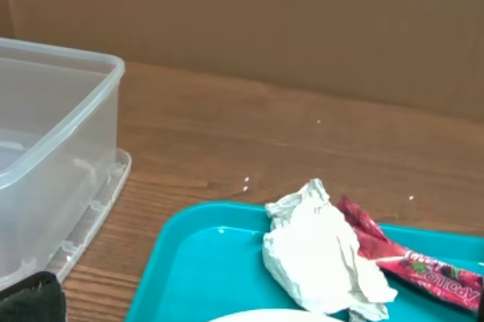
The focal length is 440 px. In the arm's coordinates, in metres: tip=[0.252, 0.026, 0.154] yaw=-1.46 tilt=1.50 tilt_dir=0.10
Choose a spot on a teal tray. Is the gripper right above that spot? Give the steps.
Teal tray: pixel (178, 262)
Where the gripper would land: below the picture
Offset right in the picture ≈ -0.044 m
Offset up in the picture ≈ 0.160 m
Picture right, in the arm's axes = (cos(yaw), sin(yaw)) = (cos(-1.46), sin(-1.46)) = (0.111, -0.994)
Picture up, in the arm's axes = (-sin(yaw), cos(yaw)) = (0.994, 0.111)
Move = offset right × picture right + offset up × picture up = -0.044 × (0.111, -0.994) + 0.160 × (0.994, 0.111) = (0.154, 0.061) m
Goal = tip + move = (0.252, 0.026) + (0.154, 0.061) = (0.406, 0.087) m
Distance to move = √(0.154² + 0.061²) = 0.166 m
Lined up (within 0.02 m)? 0.166 ≥ 0.02, so no
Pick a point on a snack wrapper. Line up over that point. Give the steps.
Snack wrapper: pixel (419, 269)
Where the gripper would land: below the picture
Offset right in the picture ≈ 0.122 m
Offset up in the picture ≈ 0.151 m
Picture right, in the arm's axes = (cos(yaw), sin(yaw)) = (cos(-1.46), sin(-1.46)) = (0.111, -0.994)
Picture up, in the arm's axes = (-sin(yaw), cos(yaw)) = (0.994, 0.111)
Move = offset right × picture right + offset up × picture up = 0.122 × (0.111, -0.994) + 0.151 × (0.994, 0.111) = (0.164, -0.105) m
Goal = tip + move = (0.252, 0.026) + (0.164, -0.105) = (0.416, -0.079) m
Distance to move = √(0.164² + (-0.105)²) = 0.195 m
Lined up before moving (within 0.02 m)? 0.195 ≥ 0.02, so no
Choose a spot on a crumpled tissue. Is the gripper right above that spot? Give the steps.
Crumpled tissue: pixel (312, 255)
Where the gripper would land: below the picture
Offset right in the picture ≈ 0.047 m
Offset up in the picture ≈ 0.150 m
Picture right, in the arm's axes = (cos(yaw), sin(yaw)) = (cos(-1.46), sin(-1.46)) = (0.111, -0.994)
Picture up, in the arm's axes = (-sin(yaw), cos(yaw)) = (0.994, 0.111)
Move = offset right × picture right + offset up × picture up = 0.047 × (0.111, -0.994) + 0.150 × (0.994, 0.111) = (0.154, -0.030) m
Goal = tip + move = (0.252, 0.026) + (0.154, -0.030) = (0.406, -0.004) m
Distance to move = √(0.154² + (-0.030)²) = 0.157 m
Lined up (within 0.02 m)? 0.157 ≥ 0.02, so no
